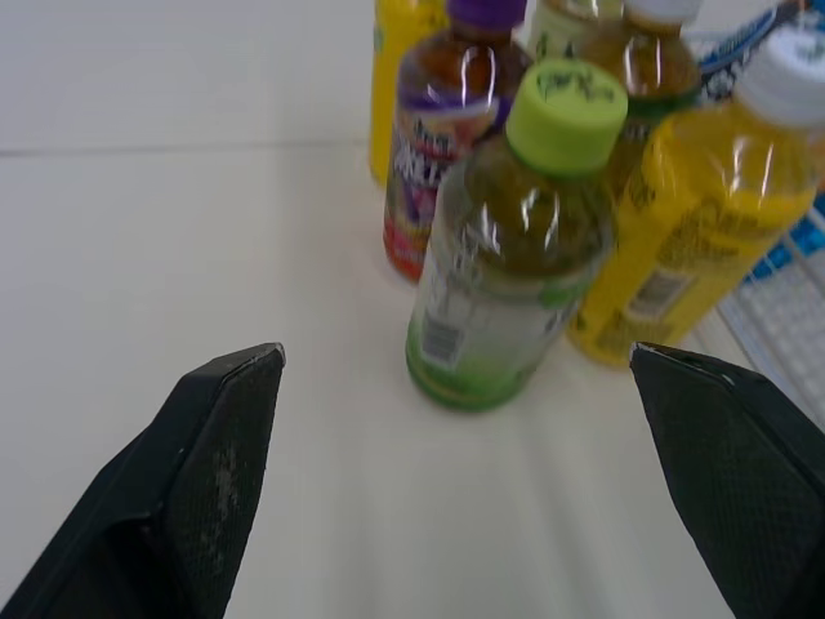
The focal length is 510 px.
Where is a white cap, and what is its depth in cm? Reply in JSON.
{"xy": [780, 84], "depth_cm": 15.3}
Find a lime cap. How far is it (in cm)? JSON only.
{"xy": [569, 112], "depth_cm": 13.3}
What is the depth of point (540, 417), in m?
0.241
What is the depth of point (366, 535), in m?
0.204
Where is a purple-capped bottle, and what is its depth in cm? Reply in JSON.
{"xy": [459, 78], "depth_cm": 19.0}
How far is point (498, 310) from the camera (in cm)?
17.4
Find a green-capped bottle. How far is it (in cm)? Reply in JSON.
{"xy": [522, 231], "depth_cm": 15.4}
